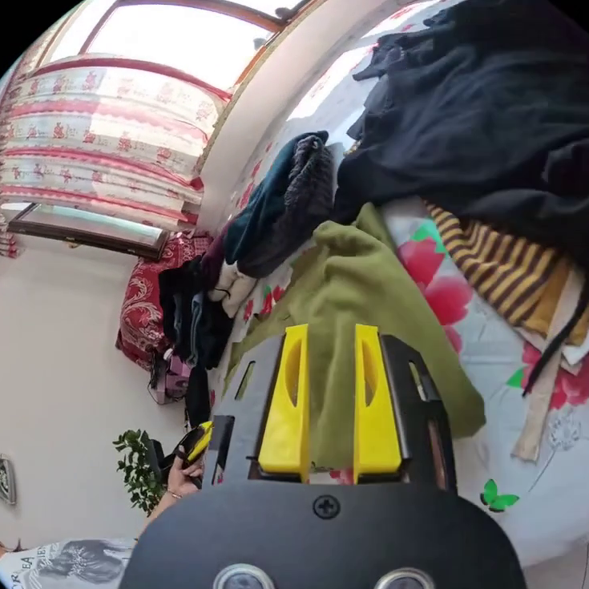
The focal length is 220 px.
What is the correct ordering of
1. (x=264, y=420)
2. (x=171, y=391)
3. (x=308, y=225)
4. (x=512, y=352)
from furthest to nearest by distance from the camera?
(x=171, y=391) > (x=308, y=225) > (x=512, y=352) > (x=264, y=420)

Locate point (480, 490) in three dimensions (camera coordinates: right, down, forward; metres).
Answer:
(0.153, 0.156, 0.094)

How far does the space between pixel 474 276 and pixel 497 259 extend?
0.027 meters

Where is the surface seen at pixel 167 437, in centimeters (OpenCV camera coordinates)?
(-83.8, 85.8, 110.8)

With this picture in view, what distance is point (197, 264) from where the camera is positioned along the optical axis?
748 mm

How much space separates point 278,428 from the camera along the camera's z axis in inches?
2.54

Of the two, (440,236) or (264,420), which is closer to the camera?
(264,420)

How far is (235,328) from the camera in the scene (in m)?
0.773

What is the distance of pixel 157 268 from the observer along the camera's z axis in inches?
52.96

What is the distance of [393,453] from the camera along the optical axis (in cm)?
5.1

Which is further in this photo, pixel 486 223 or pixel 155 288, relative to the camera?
pixel 155 288

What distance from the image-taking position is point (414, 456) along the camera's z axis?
48 mm

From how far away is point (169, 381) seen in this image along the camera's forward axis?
3.619ft

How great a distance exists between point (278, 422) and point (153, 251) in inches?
64.59

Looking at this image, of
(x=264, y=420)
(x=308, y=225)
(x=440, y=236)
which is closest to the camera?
(x=264, y=420)

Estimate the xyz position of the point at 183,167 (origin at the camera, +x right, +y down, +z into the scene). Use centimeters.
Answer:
(-79.1, -92.1, 138.7)

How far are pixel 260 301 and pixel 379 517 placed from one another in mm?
598

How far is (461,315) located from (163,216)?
1.806 meters

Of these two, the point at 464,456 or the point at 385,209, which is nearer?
the point at 464,456

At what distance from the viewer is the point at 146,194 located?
1329mm

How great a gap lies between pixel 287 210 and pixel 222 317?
513 mm

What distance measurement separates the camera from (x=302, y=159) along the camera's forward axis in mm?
414

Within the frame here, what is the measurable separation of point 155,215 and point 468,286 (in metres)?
1.812
